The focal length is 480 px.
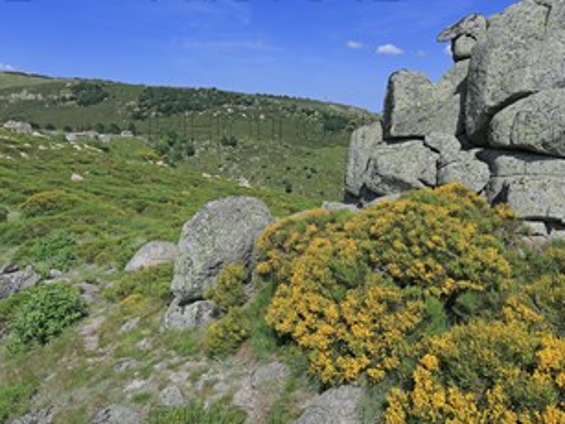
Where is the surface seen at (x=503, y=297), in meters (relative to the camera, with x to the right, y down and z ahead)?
(6.10, 2.34, 12.83)

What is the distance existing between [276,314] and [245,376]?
1.94 m

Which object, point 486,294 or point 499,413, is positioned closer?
point 499,413

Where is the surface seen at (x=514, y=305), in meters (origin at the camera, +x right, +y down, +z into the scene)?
(5.96, 2.37, 11.94)

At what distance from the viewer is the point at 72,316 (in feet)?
68.8

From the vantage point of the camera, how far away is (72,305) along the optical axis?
21.3 metres

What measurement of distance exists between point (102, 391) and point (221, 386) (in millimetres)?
4101

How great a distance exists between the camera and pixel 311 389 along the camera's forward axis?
13.1 metres

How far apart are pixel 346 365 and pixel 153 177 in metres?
72.2

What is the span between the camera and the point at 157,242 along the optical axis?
89.2 ft

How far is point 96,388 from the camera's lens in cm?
1612

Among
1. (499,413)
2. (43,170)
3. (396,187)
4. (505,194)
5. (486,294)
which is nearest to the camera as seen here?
(499,413)

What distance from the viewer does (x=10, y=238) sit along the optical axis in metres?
36.0

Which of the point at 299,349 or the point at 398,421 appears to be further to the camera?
the point at 299,349

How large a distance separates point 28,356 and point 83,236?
1605cm

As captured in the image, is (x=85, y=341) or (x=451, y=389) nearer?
(x=451, y=389)

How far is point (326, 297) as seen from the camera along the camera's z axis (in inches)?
556

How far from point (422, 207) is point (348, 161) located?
8.87m

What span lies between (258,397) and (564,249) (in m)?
10.1

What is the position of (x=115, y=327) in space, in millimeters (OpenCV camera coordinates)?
(-6357, 4401, 19756)

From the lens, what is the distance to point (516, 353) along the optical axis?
9737mm

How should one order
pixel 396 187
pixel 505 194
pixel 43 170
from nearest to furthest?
pixel 505 194 < pixel 396 187 < pixel 43 170

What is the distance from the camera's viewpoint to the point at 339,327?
42.5ft
